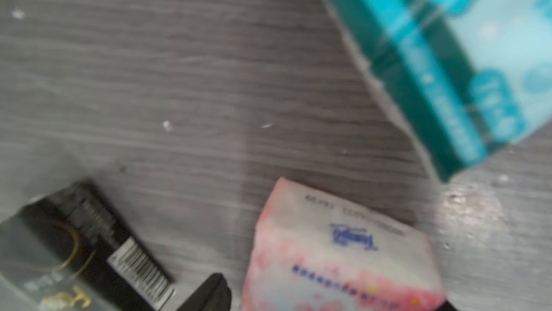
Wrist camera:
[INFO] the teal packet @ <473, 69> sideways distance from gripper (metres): 0.027 to the right
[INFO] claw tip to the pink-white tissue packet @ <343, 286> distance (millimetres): 41
